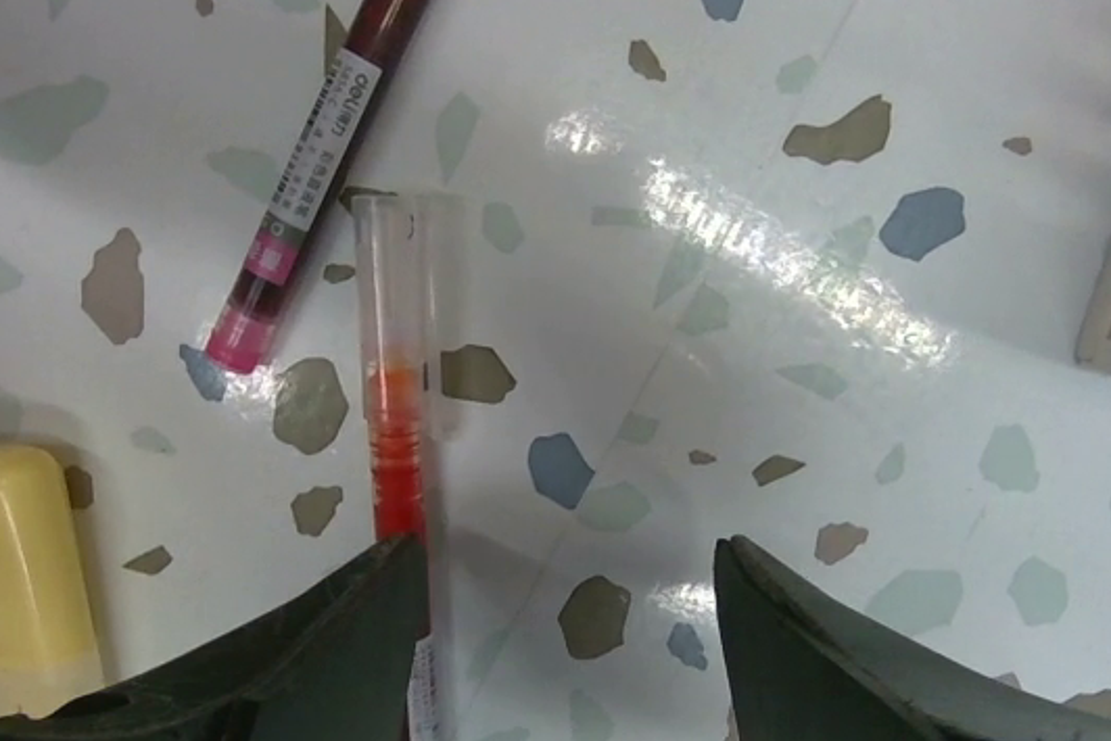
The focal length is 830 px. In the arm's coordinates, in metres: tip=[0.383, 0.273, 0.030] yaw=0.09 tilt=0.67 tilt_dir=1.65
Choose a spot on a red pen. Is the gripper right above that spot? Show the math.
Red pen: at (328, 142)
Spot straight below the gripper: (564, 531)
Error right in the picture ≈ -0.040 m
Error up in the picture ≈ 0.072 m
Picture right, in the arm's axes = (cos(yaw), sin(yaw)) = (cos(0.09), sin(0.09)) = (0.996, 0.090)
Picture up, in the arm's axes = (-sin(yaw), cos(yaw)) = (-0.090, 0.996)
Move = error right · picture right + error up · picture up = -0.040 · (0.996, 0.090) + 0.072 · (-0.090, 0.996) = (-0.046, 0.068) m
Target = tip + move = (0.383, 0.273) + (-0.046, 0.068) = (0.337, 0.341) m
Length of the move = √((-0.046)² + 0.068²) = 0.082 m
Lined up (within 0.02 m)? 0.082 ≥ 0.02, so no
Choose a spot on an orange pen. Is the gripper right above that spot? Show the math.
Orange pen: at (393, 424)
Spot straight below the gripper: (564, 531)
Error right in the picture ≈ -0.031 m
Error up in the picture ≈ 0.023 m
Picture right, in the arm's axes = (cos(yaw), sin(yaw)) = (cos(0.09), sin(0.09)) = (0.996, 0.090)
Picture up, in the arm's axes = (-sin(yaw), cos(yaw)) = (-0.090, 0.996)
Move = error right · picture right + error up · picture up = -0.031 · (0.996, 0.090) + 0.023 · (-0.090, 0.996) = (-0.033, 0.020) m
Target = tip + move = (0.383, 0.273) + (-0.033, 0.020) = (0.350, 0.293) m
Length of the move = √((-0.033)² + 0.020²) = 0.039 m
Lined up (within 0.02 m)? 0.039 ≥ 0.02, so no
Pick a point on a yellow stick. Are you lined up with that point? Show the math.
Yellow stick: at (11, 572)
Spot straight below the gripper: (564, 531)
Error right in the picture ≈ -0.101 m
Error up in the picture ≈ -0.002 m
Picture right, in the arm's axes = (cos(yaw), sin(yaw)) = (cos(0.09), sin(0.09)) = (0.996, 0.090)
Picture up, in the arm's axes = (-sin(yaw), cos(yaw)) = (-0.090, 0.996)
Move = error right · picture right + error up · picture up = -0.101 · (0.996, 0.090) + (-0.002) · (-0.090, 0.996) = (-0.100, -0.011) m
Target = tip + move = (0.383, 0.273) + (-0.100, -0.011) = (0.283, 0.262) m
Length of the move = √((-0.100)² + (-0.011)²) = 0.101 m
Lined up (within 0.02 m)? 0.101 ≥ 0.02, so no
